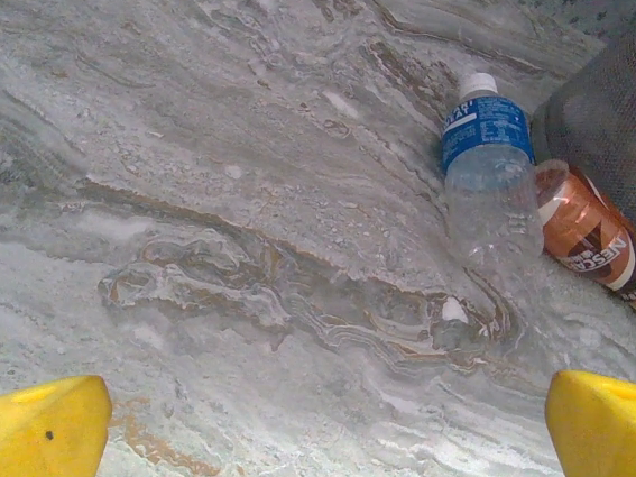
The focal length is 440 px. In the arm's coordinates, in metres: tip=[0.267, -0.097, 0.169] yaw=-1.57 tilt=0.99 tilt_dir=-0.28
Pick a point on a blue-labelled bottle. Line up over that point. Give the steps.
Blue-labelled bottle: pixel (495, 221)
Where the gripper would land: (203, 435)
Gap right in the picture ~ 0.164 m
Gap up in the picture ~ 0.131 m
Picture right, in the arm's axes = (cos(yaw), sin(yaw)) = (cos(-1.57), sin(-1.57)) = (0.001, -1.000)
Picture up, in the arm's axes = (-sin(yaw), cos(yaw)) = (1.000, 0.001)
Move = gap right * picture right + gap up * picture up = 0.164 * (0.001, -1.000) + 0.131 * (1.000, 0.001) = (0.131, -0.164) m
New position = tip + move = (0.267, -0.097) + (0.131, -0.164) = (0.398, -0.261) m
Distance to move = sqrt(0.131**2 + (-0.164)**2) = 0.210 m
Lined up before moving (within 0.02 m)? 0.210 >= 0.02, so no
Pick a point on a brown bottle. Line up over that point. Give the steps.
Brown bottle: pixel (589, 235)
Where the gripper would land: (203, 435)
Gap right in the picture ~ 0.255 m
Gap up in the picture ~ 0.139 m
Picture right, in the arm's axes = (cos(yaw), sin(yaw)) = (cos(-1.57), sin(-1.57)) = (0.001, -1.000)
Picture up, in the arm's axes = (-sin(yaw), cos(yaw)) = (1.000, 0.001)
Move = gap right * picture right + gap up * picture up = 0.255 * (0.001, -1.000) + 0.139 * (1.000, 0.001) = (0.139, -0.255) m
New position = tip + move = (0.267, -0.097) + (0.139, -0.255) = (0.406, -0.352) m
Distance to move = sqrt(0.139**2 + (-0.255)**2) = 0.290 m
Lined up before moving (within 0.02 m)? 0.290 >= 0.02, so no
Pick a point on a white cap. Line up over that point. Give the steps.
White cap: pixel (477, 81)
Where the gripper would land: (203, 435)
Gap right in the picture ~ 0.178 m
Gap up in the picture ~ 0.267 m
Picture right, in the arm's axes = (cos(yaw), sin(yaw)) = (cos(-1.57), sin(-1.57)) = (0.001, -1.000)
Picture up, in the arm's axes = (-sin(yaw), cos(yaw)) = (1.000, 0.001)
Move = gap right * picture right + gap up * picture up = 0.178 * (0.001, -1.000) + 0.267 * (1.000, 0.001) = (0.267, -0.178) m
New position = tip + move = (0.267, -0.097) + (0.267, -0.178) = (0.534, -0.275) m
Distance to move = sqrt(0.267**2 + (-0.178)**2) = 0.321 m
Lined up before moving (within 0.02 m)? 0.321 >= 0.02, so no
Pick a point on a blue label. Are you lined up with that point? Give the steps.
Blue label: pixel (489, 119)
Where the gripper would land: (203, 435)
Gap right in the picture ~ 0.168 m
Gap up in the picture ~ 0.212 m
Picture right, in the arm's axes = (cos(yaw), sin(yaw)) = (cos(-1.57), sin(-1.57)) = (0.001, -1.000)
Picture up, in the arm's axes = (-sin(yaw), cos(yaw)) = (1.000, 0.001)
Move = gap right * picture right + gap up * picture up = 0.168 * (0.001, -1.000) + 0.212 * (1.000, 0.001) = (0.212, -0.168) m
New position = tip + move = (0.267, -0.097) + (0.212, -0.168) = (0.479, -0.265) m
Distance to move = sqrt(0.212**2 + (-0.168)**2) = 0.270 m
Lined up (within 0.02 m)? 0.270 >= 0.02, so no
